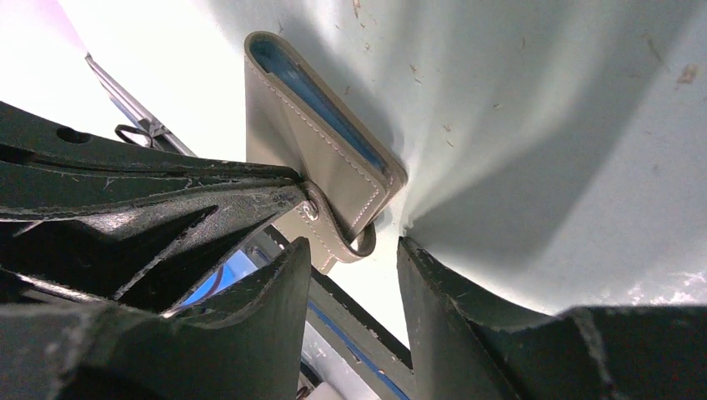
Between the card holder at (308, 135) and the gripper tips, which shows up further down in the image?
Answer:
In the image, the gripper tips appear further down.
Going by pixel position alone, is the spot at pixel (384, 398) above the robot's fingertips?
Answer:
No.
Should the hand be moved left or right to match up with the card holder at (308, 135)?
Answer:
Looks like left.
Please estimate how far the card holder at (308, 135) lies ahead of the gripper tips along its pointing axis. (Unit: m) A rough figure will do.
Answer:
0.02 meters in the pointing direction.
